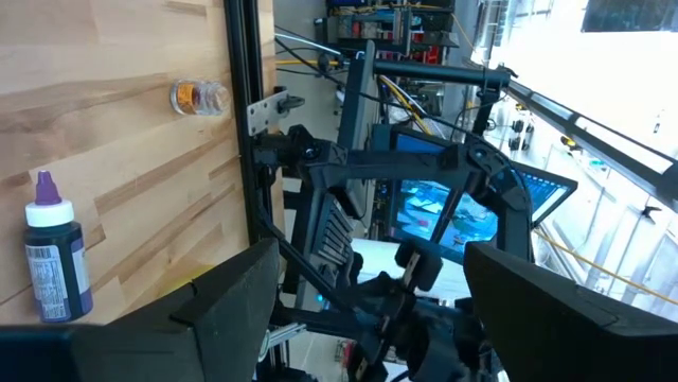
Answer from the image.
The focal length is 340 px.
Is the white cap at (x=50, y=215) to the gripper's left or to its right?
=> left
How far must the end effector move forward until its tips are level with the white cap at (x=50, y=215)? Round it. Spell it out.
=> five inches
